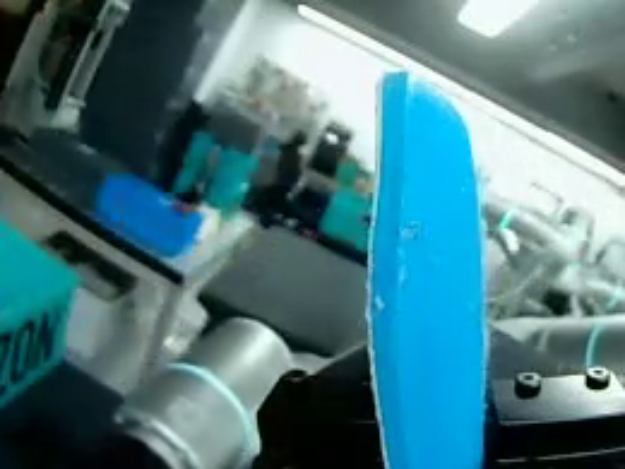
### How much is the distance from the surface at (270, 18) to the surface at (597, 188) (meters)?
3.419 meters

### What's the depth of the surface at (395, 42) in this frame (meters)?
4.013 meters

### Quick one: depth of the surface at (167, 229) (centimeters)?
157.9 centimeters

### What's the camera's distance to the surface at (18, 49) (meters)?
3.444 meters

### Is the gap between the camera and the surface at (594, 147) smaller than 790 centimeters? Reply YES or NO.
YES

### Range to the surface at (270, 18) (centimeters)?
421.7 centimeters

